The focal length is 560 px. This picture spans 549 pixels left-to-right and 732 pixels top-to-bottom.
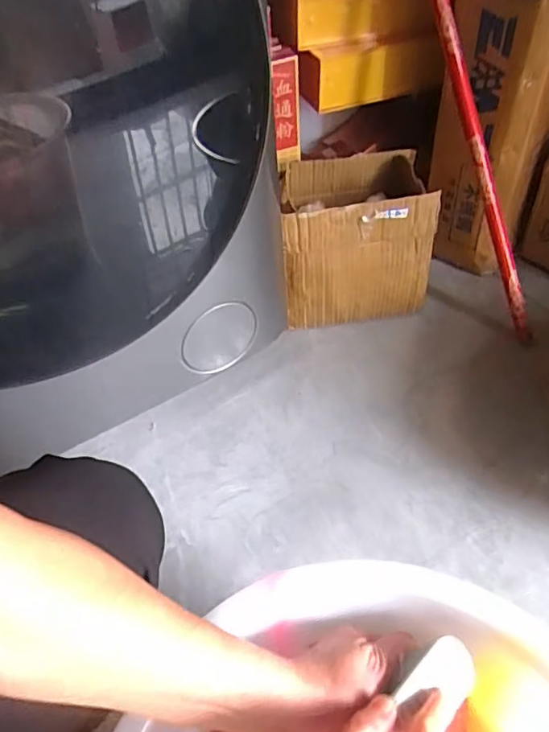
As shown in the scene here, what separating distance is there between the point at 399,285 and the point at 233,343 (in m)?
0.266

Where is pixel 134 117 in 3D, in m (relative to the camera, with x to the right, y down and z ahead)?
(-0.270, -0.478, 1.069)

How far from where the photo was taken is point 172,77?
41.30 inches

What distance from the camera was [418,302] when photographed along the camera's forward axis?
2.911ft

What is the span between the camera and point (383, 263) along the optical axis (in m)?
0.800

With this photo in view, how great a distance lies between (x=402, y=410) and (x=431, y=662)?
44.8cm

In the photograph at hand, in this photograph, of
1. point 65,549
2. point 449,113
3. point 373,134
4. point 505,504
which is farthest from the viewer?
point 373,134

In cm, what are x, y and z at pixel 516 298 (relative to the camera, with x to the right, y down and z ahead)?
(35.1, -9.9, 80.6)

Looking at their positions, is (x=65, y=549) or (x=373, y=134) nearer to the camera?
(x=65, y=549)

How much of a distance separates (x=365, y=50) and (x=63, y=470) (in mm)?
729

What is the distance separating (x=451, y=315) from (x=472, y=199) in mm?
178

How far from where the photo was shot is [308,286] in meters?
0.817

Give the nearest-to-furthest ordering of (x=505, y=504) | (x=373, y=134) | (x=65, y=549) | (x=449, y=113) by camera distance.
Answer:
(x=65, y=549) < (x=505, y=504) < (x=449, y=113) < (x=373, y=134)

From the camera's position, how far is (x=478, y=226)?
0.865m

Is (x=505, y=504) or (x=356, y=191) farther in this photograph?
(x=356, y=191)

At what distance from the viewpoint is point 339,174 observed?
83.7 cm

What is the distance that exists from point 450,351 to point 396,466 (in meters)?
0.216

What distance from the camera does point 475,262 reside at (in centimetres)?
91.5

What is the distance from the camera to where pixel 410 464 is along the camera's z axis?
2.361 feet

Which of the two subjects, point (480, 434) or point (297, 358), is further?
point (297, 358)

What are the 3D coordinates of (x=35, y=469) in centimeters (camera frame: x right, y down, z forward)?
(-16.8, 7.3, 39.1)

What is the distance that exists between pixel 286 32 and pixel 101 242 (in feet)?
1.637

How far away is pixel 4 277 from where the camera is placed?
0.558m
